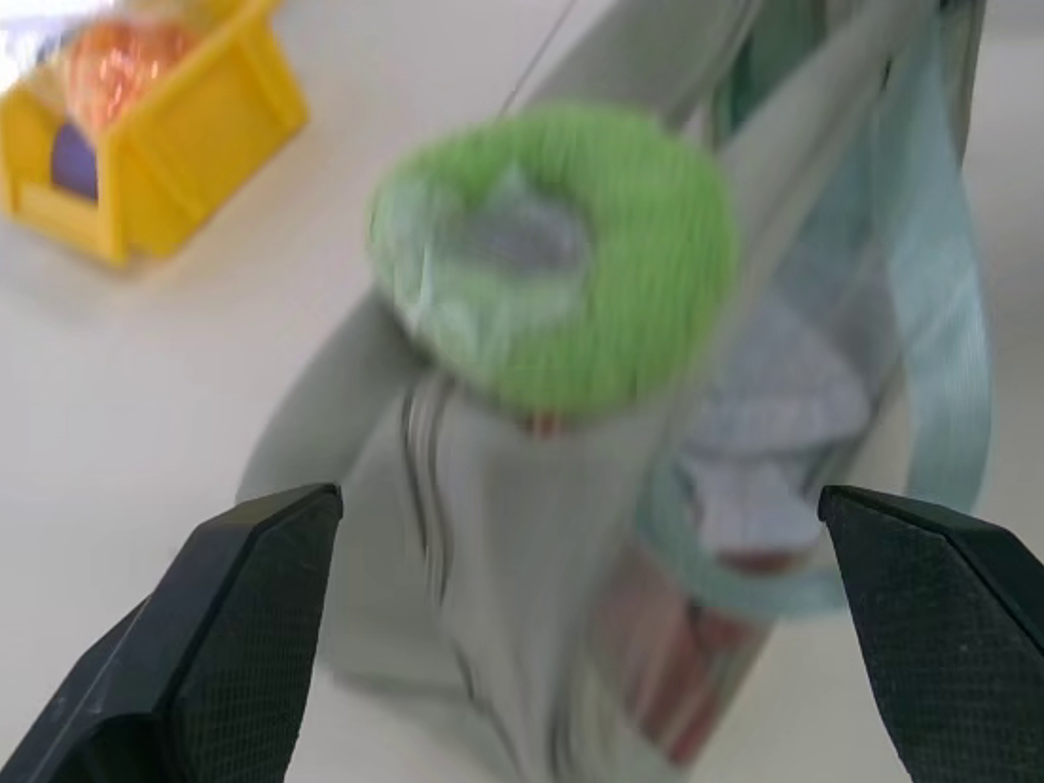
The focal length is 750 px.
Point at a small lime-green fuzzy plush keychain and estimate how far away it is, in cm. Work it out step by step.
Location: (550, 245)
Edge pixels: (401, 317), (729, 205)
Apparent span = sqrt((729 - 401)^2 + (317 - 205)^2) = 347 px
Real span ≈ 5.6 cm
Depth = focal length * real span / apparent span = 750 * 5.6 / 347 = 12.1 cm
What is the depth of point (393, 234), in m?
0.12
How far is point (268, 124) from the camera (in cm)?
45.8
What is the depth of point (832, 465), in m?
0.25
